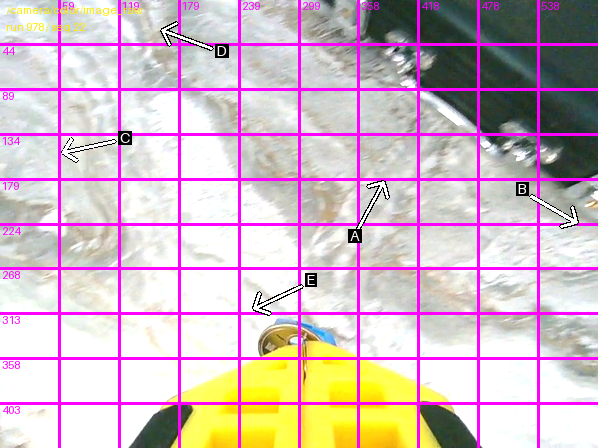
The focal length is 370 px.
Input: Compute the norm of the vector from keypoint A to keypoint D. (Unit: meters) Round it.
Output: The actual distance between keypoint A and keypoint D is close to 0.21 m.
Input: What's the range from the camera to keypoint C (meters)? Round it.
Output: From the look of it, keypoint C is 0.27 m from the camera.
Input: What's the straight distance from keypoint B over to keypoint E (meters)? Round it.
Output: The vector from keypoint B to keypoint E has a length of 0.22 m.
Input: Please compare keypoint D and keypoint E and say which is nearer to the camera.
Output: Comparing keypoint D and keypoint E, the smaller distance from the camera belongs to keypoint E.
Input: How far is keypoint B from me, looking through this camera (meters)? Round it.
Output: From where the picture was taken, keypoint B is about 0.24 m away.
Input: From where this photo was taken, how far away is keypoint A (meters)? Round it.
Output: In camera coordinates, keypoint A has a depth of 0.25 m.
